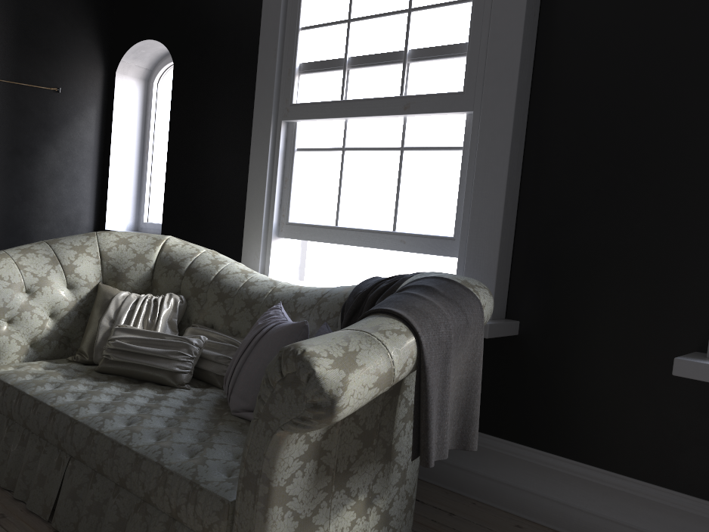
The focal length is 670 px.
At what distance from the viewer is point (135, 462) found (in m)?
2.35

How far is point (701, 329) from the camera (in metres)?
2.68

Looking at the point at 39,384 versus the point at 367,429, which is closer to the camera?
the point at 367,429

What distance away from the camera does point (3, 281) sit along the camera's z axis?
3451mm

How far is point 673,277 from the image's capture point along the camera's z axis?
2.76m

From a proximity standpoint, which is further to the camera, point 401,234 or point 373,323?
point 401,234

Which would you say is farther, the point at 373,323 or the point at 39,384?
the point at 39,384

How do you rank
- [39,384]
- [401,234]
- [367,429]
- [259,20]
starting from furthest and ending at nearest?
[259,20], [401,234], [39,384], [367,429]

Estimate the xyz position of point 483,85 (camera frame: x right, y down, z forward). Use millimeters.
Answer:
(623, -873, 3252)

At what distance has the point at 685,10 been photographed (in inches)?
109

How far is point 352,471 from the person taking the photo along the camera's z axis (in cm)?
212

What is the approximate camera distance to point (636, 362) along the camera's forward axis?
2.85 m

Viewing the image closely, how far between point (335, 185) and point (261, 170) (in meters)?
0.56

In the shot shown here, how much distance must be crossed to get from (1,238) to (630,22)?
4.59 metres

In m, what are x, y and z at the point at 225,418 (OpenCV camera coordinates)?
(-0.53, 0.62, 2.72)

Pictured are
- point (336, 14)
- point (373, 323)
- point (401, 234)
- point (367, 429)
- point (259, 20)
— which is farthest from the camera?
point (259, 20)

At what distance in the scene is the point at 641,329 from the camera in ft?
9.31

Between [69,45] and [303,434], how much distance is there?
4694 millimetres

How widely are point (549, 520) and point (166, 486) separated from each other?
5.85 ft

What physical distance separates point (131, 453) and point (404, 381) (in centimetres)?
100

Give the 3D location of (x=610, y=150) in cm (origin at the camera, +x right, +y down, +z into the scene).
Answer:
(113, -51, 294)

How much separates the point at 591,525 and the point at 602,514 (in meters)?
0.07

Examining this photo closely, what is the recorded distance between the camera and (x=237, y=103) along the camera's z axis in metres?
4.61
